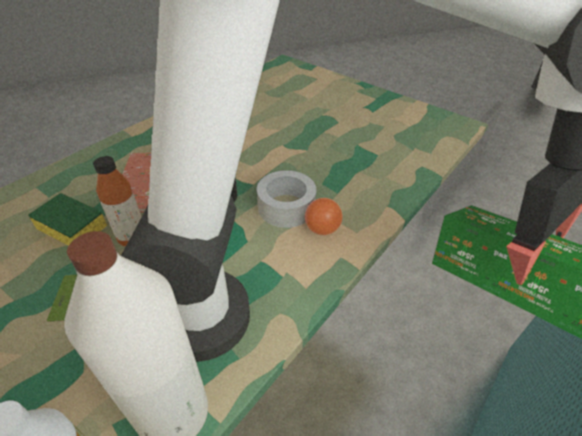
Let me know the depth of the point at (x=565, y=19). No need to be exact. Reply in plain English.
The scene depth at the point at (x=565, y=19) is 272 mm.
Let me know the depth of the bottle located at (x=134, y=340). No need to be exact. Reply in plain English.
The scene depth at the bottle located at (x=134, y=340) is 313 mm.
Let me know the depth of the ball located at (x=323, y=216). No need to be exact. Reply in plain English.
The scene depth at the ball located at (x=323, y=216) is 680 mm.
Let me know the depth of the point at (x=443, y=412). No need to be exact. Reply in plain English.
The scene depth at the point at (x=443, y=412) is 1240 mm.
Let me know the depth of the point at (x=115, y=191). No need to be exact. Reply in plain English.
The scene depth at the point at (x=115, y=191) is 620 mm.
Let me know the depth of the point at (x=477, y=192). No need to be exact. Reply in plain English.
The scene depth at the point at (x=477, y=192) is 2011 mm.
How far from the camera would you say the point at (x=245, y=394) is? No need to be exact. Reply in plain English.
The depth of the point at (x=245, y=394) is 519 mm.
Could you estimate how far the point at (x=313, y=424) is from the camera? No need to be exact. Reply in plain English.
Along the camera's viewing axis, the point at (x=313, y=424) is 1210 mm out.
